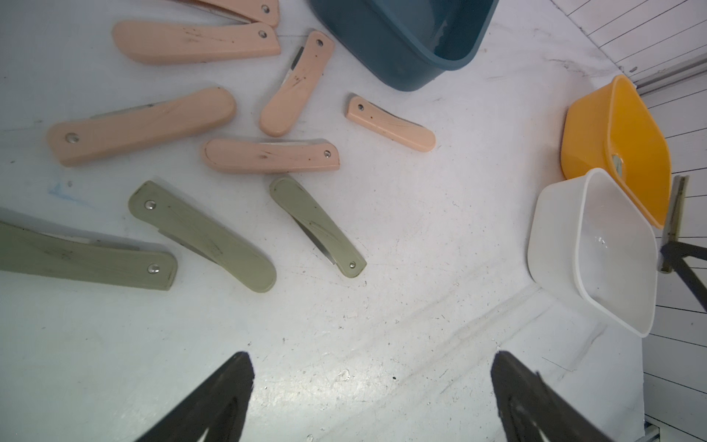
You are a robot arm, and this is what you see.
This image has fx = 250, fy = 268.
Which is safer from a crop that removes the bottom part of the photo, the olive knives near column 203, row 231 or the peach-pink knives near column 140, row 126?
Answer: the peach-pink knives
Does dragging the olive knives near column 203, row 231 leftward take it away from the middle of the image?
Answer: yes
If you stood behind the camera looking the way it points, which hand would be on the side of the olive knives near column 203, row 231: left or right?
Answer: left
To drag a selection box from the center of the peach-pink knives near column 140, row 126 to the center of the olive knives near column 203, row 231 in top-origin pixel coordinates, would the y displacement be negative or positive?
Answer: positive
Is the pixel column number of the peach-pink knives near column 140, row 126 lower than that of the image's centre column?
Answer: yes
